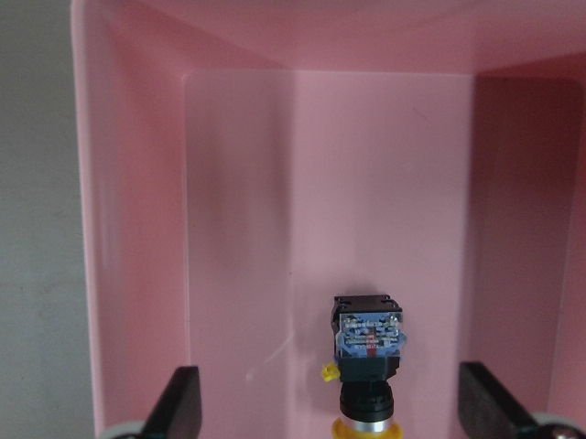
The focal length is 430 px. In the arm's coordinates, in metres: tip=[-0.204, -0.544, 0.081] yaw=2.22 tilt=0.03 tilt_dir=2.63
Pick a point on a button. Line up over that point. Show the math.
Button: pixel (368, 361)
Spot straight below the gripper: (313, 309)
Gap right in the image ≈ 0.025 m
Gap up in the image ≈ -0.018 m
Image right, in the arm's axes = (cos(yaw), sin(yaw)) = (cos(2.22), sin(2.22)) = (-0.605, 0.797)
Image up, in the arm's axes = (-sin(yaw), cos(yaw)) = (-0.797, -0.605)
Move = gap right × image right + gap up × image up = 0.025 × (-0.605, 0.797) + (-0.018) × (-0.797, -0.605) = (-0.001, 0.031) m
Goal = tip + move = (-0.204, -0.544) + (-0.001, 0.031) = (-0.205, -0.513) m
Length of the move = √((-0.001)² + 0.031²) = 0.031 m
Lined up before the move (within 0.02 m)? 0.031 ≥ 0.02, so no
